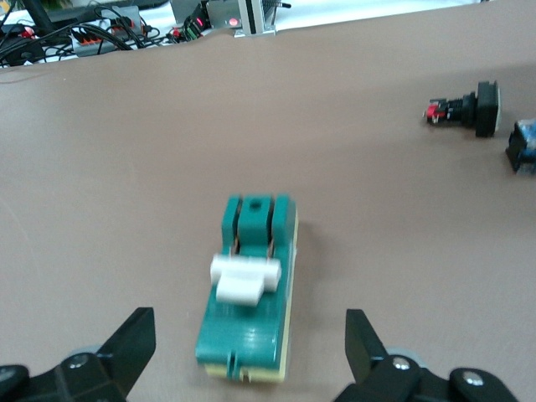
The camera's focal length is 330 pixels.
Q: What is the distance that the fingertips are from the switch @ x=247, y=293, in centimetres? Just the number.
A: 1.7
